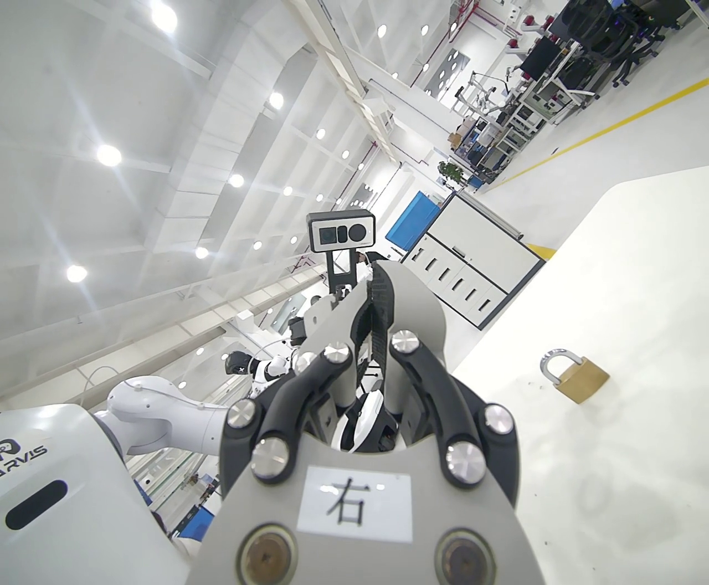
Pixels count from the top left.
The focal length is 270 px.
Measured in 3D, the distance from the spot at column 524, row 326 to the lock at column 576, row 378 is 19.3 centimeters.
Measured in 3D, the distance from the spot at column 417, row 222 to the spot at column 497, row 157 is 459.5 centimeters.
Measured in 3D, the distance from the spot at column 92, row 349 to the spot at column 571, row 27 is 764.2 centimeters.
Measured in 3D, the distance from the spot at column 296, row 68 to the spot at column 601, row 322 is 471.0 centimeters.
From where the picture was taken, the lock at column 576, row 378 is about 26.0 centimeters away.
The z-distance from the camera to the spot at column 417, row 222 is 247.8 centimeters.
